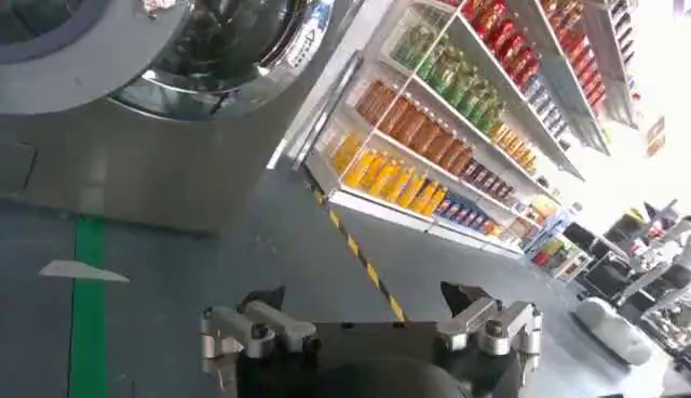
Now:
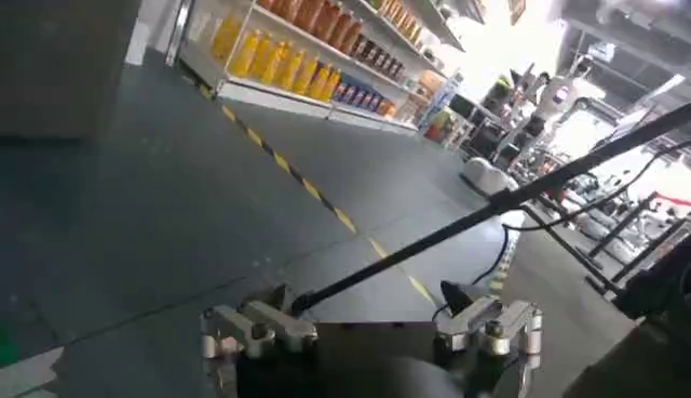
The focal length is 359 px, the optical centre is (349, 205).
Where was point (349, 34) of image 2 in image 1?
[459, 157]
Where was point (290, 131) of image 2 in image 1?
[388, 241]
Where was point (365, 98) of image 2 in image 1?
[468, 217]
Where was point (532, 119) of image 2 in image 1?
[674, 266]
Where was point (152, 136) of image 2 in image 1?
[264, 234]
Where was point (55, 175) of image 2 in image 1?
[181, 262]
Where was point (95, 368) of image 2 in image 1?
out of view
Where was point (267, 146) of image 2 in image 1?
[362, 256]
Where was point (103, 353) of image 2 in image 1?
out of view
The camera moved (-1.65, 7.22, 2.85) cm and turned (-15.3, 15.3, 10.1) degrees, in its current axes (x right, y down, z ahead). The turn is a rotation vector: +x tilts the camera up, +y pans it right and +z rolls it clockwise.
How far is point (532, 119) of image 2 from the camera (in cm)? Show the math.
Same point in image 1: (674, 266)
Lens distortion: small
Corrected for the turn = (674, 266) rotated by (15.3, -15.3, -10.1) degrees = (530, 126)
Disparity in y = 126 - 119 = 7 px, too small to triangulate
Depth ≈ 327.5 cm
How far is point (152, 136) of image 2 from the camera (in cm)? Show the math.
Same point in image 1: (264, 234)
Lens distortion: small
Corrected for the turn = (264, 234) rotated by (15.3, -15.3, -10.1) degrees = (150, 161)
Disparity in y = 161 - 136 = 25 px
Pixels from centre = 161 - 205 = -44 px
Depth = (focal length × move down - pixels from centre × move ahead) / disparity = (359 × 7.22 - (-44) × 2.85) / 25 = (2591.98 - (-125.4)) / 25 = 2717.38 / 25 = 108.7 cm
